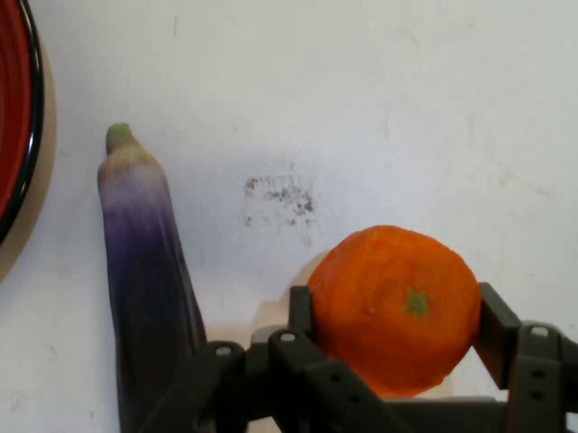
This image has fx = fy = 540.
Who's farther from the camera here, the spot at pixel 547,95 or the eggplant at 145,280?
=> The spot at pixel 547,95
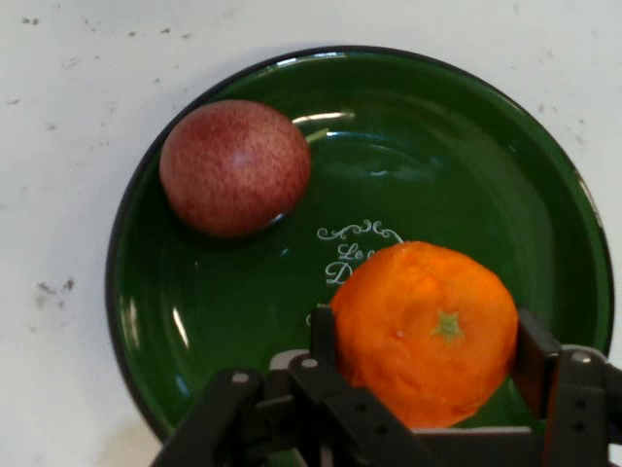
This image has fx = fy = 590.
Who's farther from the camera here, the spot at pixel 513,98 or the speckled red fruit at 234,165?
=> The spot at pixel 513,98
